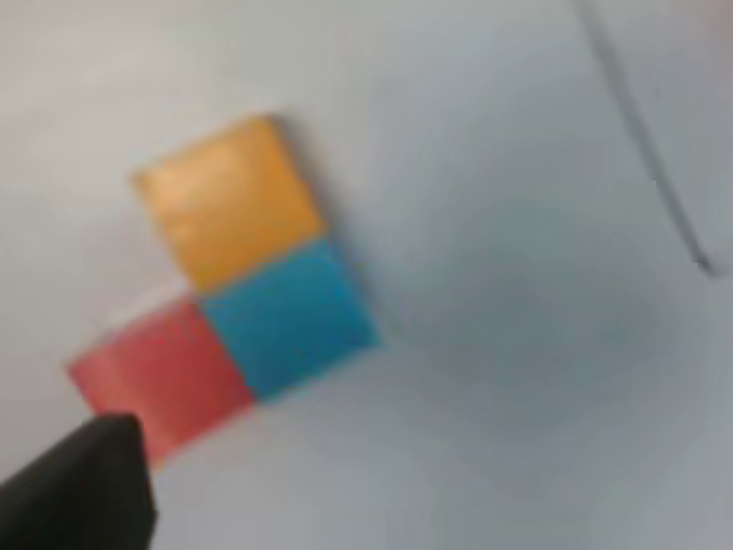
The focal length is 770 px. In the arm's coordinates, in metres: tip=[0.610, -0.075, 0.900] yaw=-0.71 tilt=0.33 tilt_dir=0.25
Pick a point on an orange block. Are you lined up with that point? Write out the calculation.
Orange block: pixel (228, 200)
Where the gripper would land: (352, 308)
Gap right in the picture ≈ -0.034 m
Gap up in the picture ≈ 0.032 m
Picture right, in the arm's axes = (cos(yaw), sin(yaw)) = (cos(-0.71), sin(-0.71)) = (0.758, -0.652)
Picture up, in the arm's axes = (-sin(yaw), cos(yaw)) = (0.652, 0.758)
Move = gap right * picture right + gap up * picture up = -0.034 * (0.758, -0.652) + 0.032 * (0.652, 0.758) = (-0.005, 0.046) m
New position = tip + move = (0.610, -0.075) + (-0.005, 0.046) = (0.605, -0.029) m
Distance to move = sqrt((-0.005)^2 + 0.046^2) = 0.046 m
Lined up (within 0.02 m)? 0.046 >= 0.02, so no
